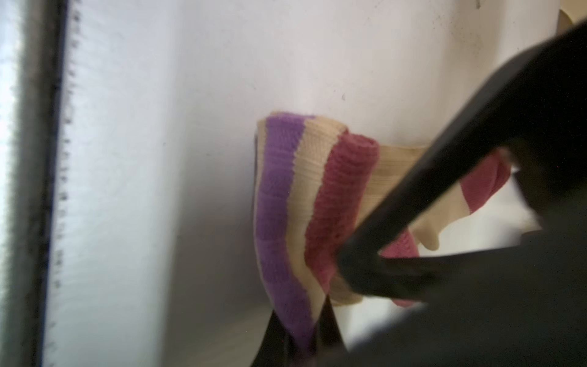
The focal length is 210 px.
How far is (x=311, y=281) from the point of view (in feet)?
0.24

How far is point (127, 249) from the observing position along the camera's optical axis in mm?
65

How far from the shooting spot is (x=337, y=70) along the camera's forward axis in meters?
0.10

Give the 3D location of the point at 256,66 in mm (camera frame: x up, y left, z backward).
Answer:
(41, 17, -80)

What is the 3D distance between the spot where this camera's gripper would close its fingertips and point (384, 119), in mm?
106

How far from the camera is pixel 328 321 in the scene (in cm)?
6.9

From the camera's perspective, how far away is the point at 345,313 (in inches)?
5.20

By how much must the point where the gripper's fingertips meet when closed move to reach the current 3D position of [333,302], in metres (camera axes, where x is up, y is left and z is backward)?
(-0.007, -0.017, -0.008)

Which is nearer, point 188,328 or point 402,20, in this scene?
point 188,328

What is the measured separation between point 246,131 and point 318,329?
0.07 m

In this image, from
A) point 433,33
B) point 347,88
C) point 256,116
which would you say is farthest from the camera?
point 433,33

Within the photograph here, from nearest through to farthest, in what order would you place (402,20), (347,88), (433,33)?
(347,88) → (402,20) → (433,33)

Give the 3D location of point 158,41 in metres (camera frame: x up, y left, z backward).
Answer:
(0.039, 0.044, -0.063)

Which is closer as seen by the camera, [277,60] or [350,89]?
[277,60]

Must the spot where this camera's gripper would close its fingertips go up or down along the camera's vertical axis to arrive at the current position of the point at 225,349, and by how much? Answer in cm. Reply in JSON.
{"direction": "down", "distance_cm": 1.8}

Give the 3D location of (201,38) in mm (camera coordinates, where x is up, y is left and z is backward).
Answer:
(44, 33, -69)

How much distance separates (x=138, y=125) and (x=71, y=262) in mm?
41

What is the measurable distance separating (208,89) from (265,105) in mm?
21

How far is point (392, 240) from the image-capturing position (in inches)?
2.53

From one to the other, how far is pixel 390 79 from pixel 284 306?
0.13 metres

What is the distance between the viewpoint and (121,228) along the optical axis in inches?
2.50

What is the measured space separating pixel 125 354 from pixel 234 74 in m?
0.10

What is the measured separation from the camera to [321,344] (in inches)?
2.41

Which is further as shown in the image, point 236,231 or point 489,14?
point 489,14

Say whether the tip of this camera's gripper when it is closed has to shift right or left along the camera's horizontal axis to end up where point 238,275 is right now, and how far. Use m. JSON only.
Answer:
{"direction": "left", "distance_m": 0.025}

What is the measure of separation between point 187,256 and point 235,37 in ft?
0.25

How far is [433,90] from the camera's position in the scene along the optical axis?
16.1 cm
